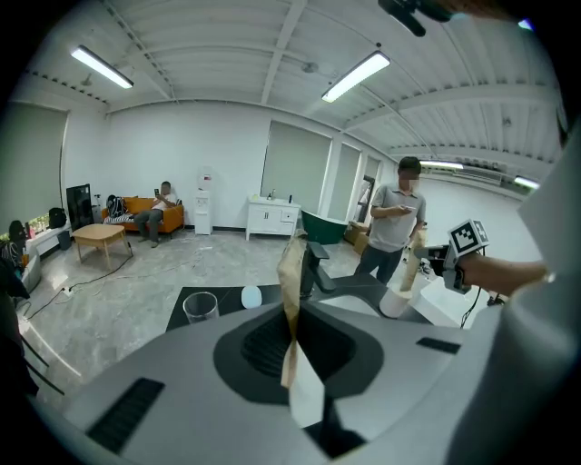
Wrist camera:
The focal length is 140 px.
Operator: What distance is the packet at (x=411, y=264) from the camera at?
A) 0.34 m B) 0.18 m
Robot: A)
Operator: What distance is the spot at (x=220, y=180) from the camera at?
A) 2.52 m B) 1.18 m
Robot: A)
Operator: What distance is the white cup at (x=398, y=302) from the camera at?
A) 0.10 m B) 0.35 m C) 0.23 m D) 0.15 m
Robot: B)
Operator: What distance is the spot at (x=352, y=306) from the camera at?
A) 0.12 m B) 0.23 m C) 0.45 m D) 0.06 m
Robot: C)
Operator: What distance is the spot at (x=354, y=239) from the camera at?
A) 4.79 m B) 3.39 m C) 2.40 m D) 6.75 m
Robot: B)
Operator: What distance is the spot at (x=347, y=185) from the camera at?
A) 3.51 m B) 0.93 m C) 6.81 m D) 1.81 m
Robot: A)
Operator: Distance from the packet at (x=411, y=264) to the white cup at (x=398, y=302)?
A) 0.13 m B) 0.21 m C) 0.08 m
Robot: A)
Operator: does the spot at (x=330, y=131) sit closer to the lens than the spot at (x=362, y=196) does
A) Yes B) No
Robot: A)
